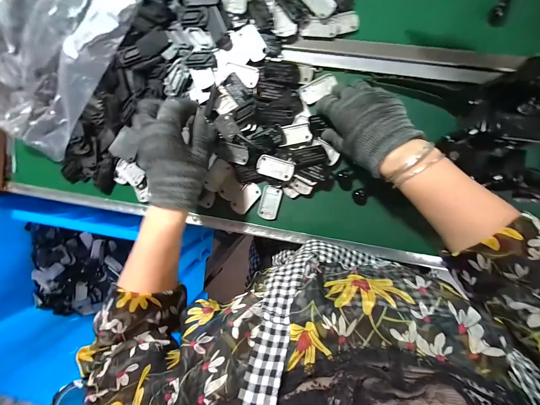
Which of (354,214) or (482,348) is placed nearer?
(482,348)

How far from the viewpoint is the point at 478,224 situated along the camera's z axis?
0.223 meters

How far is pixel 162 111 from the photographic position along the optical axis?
0.840ft

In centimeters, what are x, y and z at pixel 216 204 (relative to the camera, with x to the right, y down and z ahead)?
(-8.6, 0.3, 36.6)

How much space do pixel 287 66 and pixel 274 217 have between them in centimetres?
22.6

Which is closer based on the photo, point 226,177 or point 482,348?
point 482,348

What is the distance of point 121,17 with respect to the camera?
30.7 centimetres

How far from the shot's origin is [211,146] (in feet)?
1.151

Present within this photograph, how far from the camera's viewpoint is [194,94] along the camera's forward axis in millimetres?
353

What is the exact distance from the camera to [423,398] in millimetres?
154

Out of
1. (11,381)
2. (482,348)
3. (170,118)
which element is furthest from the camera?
(11,381)

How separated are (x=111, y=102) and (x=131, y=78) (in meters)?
0.049

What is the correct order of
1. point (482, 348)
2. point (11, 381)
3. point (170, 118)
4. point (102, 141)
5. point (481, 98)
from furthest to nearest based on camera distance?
1. point (11, 381)
2. point (102, 141)
3. point (481, 98)
4. point (170, 118)
5. point (482, 348)

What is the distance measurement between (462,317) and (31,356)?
3.026 feet

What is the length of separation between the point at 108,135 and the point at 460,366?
1.630 feet

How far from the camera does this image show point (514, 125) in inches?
9.58

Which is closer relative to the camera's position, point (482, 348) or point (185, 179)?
point (482, 348)

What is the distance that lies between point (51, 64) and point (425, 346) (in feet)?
1.757

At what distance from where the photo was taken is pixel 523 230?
21.3 centimetres

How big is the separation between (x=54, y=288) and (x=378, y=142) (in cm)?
88.3

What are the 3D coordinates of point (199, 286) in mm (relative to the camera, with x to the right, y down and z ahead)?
(-209, 248, 669)

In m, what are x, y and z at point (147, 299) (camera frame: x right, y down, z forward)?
(-0.144, 0.115, 0.268)

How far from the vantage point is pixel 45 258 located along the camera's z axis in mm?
627
